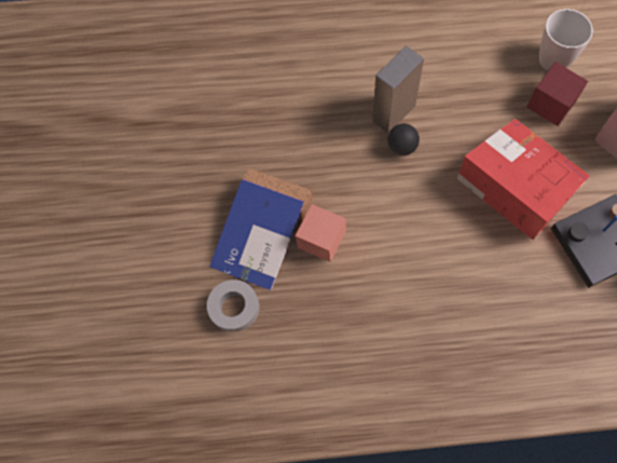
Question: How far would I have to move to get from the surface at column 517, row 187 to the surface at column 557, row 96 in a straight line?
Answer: ~5.8 in

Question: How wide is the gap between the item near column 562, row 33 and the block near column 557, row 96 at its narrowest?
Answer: ~0.4 in

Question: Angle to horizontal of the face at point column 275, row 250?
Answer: ~18°

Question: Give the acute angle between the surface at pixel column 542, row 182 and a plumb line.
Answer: ~62°

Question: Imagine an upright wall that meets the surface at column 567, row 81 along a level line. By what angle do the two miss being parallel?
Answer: ~90°

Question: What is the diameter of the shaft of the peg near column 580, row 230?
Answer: ~0.9 in

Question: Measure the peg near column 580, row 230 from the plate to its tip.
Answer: ~0.5 in

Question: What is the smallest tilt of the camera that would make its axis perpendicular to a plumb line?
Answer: ~69°

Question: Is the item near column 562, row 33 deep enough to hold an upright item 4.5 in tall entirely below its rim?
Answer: no

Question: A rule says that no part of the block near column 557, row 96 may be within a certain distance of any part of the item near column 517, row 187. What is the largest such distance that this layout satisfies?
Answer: ~0.9 in

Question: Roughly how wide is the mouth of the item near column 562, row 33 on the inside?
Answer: ~2.3 in

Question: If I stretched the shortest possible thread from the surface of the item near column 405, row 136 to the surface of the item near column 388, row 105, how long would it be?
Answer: ~0.2 in

